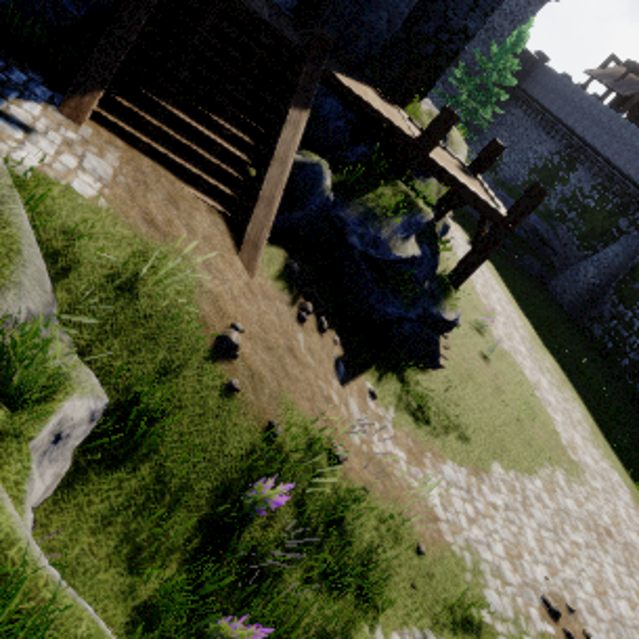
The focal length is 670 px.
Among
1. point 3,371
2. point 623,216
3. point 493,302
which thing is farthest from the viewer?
point 623,216

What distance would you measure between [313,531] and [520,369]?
47.2 feet

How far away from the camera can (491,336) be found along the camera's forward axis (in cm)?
2165

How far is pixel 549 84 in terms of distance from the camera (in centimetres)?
5000

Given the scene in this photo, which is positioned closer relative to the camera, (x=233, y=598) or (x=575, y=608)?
(x=233, y=598)

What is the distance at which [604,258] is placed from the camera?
3621 cm

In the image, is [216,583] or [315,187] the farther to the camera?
[315,187]

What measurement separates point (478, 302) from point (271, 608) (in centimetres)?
1831

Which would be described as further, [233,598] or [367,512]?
[367,512]

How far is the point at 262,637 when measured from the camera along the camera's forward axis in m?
7.45

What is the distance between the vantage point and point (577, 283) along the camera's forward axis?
3659 centimetres

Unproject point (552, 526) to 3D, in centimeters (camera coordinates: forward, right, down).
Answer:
(1442, 518, 457)

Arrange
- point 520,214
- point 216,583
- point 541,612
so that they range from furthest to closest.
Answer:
point 520,214, point 541,612, point 216,583

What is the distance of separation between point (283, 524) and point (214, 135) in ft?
20.2

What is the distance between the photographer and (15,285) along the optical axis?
6107mm

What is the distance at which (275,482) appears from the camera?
8969mm

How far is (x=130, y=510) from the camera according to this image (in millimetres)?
7310

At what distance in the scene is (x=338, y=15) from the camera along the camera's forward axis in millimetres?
15028

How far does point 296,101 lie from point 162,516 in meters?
7.64

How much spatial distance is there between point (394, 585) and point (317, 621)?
1846 millimetres

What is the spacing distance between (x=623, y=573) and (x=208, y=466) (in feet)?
37.9

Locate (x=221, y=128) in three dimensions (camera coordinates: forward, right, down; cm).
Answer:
(1124, -156, -316)

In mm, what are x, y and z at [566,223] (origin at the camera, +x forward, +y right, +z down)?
(41825, 16180, -6251)
